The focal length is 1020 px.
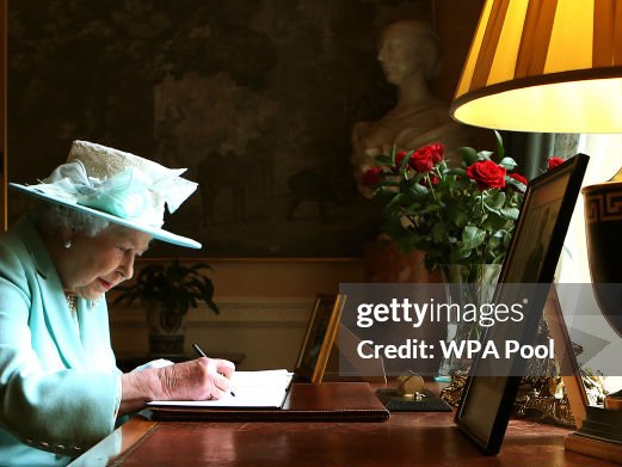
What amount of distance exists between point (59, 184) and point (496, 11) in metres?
1.01

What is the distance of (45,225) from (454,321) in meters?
0.86

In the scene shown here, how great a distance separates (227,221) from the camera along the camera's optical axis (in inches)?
179

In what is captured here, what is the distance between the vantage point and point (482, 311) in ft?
6.36

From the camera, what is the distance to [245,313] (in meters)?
4.56

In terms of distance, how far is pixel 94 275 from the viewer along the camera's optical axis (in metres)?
2.12

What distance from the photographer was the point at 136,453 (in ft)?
4.31

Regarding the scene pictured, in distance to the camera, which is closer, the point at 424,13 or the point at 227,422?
the point at 227,422

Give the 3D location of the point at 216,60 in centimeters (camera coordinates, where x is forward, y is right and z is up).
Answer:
(452, -42, 77)

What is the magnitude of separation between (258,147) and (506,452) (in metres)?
3.28

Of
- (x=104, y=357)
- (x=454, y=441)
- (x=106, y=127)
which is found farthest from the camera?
(x=106, y=127)

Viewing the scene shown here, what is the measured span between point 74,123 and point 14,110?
0.28 m

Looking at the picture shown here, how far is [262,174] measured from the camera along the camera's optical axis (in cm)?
453

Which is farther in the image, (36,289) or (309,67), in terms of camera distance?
(309,67)

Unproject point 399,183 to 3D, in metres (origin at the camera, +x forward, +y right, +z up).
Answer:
(2.25, 0.19, 0.11)

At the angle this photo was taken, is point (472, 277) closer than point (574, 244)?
Yes

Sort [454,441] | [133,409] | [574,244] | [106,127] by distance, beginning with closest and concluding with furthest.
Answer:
[454,441]
[133,409]
[574,244]
[106,127]

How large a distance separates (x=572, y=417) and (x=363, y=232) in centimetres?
296

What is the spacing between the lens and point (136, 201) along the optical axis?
6.72ft

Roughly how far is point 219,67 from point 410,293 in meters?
1.53

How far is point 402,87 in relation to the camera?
426 centimetres

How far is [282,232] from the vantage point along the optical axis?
178 inches

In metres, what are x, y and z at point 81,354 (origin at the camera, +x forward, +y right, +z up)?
(2.17, -0.49, -0.26)
